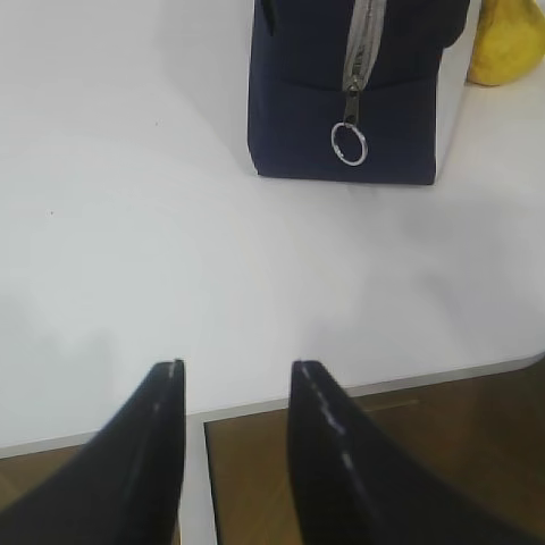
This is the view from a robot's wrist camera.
To list the grey loop handle ahead of the pear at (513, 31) when naming things across the image from one edge to the other, which edge, right or left, do you begin at?
A: left
B: right
Answer:
A
An arrow in the image starts at the pear and ends at the grey loop handle. Ignoring vertical movement, which way does it point, right or left?
A: right
B: left
Answer:
B
If this image were a map with north pointing down, which of the grey loop handle or the pear would lie further north?
A: the grey loop handle
B: the pear
Answer:
A
